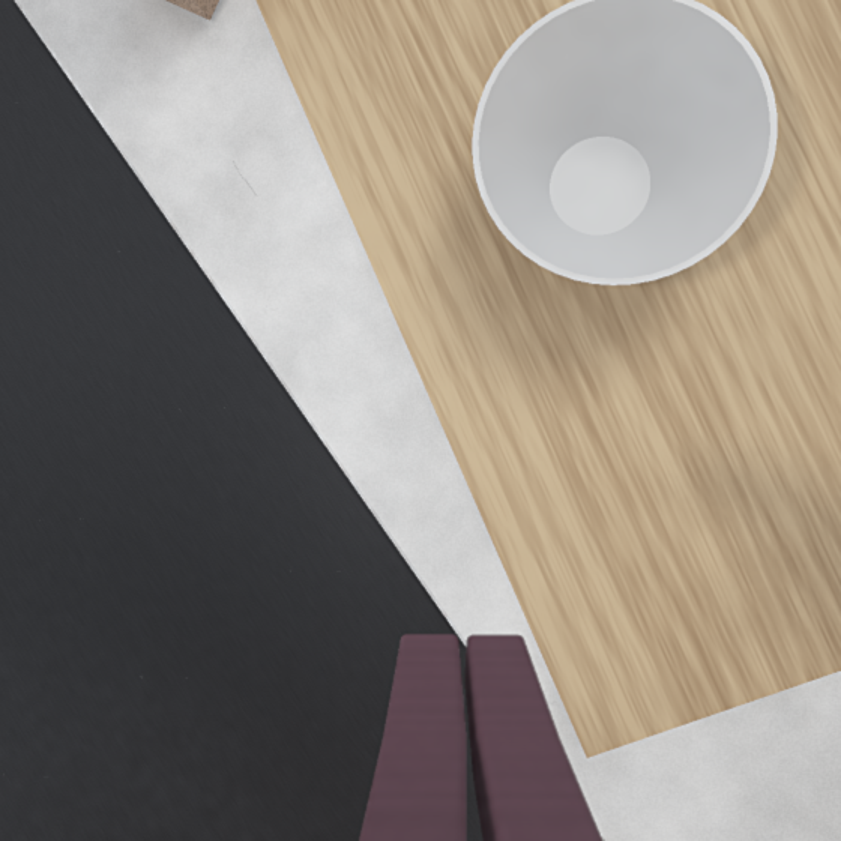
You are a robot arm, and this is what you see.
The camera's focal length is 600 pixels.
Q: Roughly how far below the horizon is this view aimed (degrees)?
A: 82
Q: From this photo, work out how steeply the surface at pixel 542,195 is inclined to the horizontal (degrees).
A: 56
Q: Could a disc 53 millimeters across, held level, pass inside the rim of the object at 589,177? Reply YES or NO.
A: YES
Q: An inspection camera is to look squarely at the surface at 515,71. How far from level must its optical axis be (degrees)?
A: 30
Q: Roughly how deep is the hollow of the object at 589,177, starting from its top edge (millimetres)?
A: 44
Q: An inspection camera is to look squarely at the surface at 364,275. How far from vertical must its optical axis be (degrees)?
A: 1
